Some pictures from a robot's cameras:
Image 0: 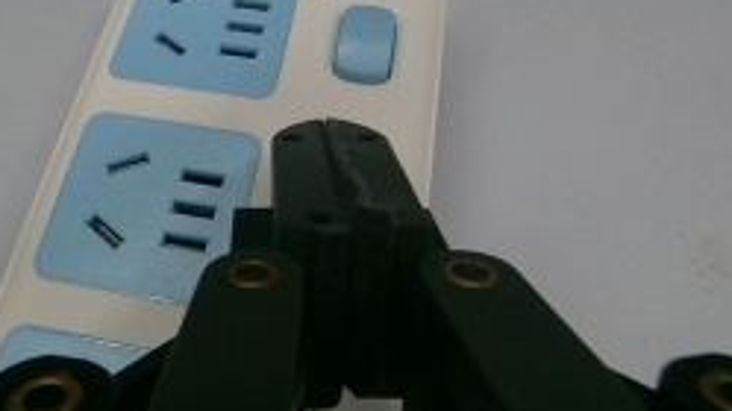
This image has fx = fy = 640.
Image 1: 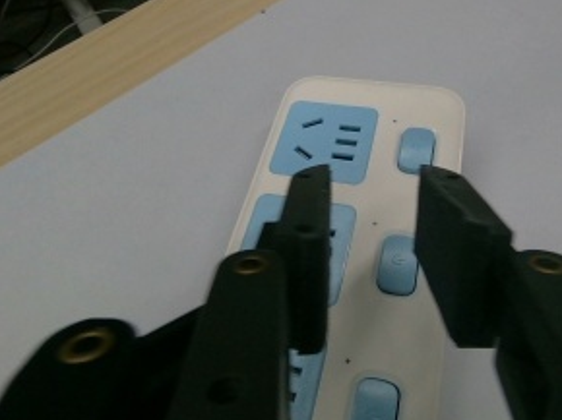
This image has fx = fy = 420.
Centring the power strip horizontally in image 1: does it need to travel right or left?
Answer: left
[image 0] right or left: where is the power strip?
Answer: left
